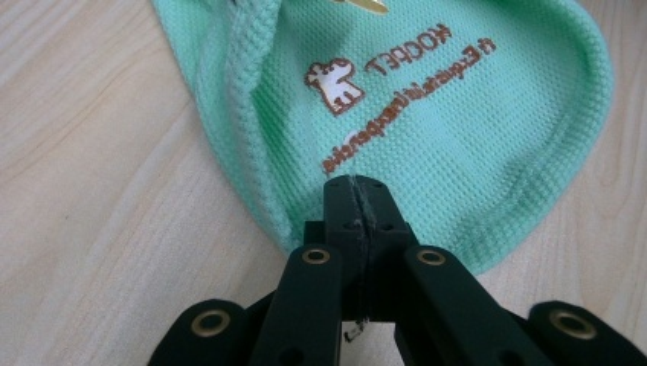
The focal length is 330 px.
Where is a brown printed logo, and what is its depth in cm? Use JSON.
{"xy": [328, 75], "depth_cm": 11.5}
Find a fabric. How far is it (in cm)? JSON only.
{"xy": [441, 98], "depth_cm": 13.5}
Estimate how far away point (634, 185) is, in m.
0.132
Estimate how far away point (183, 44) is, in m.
0.128
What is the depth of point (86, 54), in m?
0.126
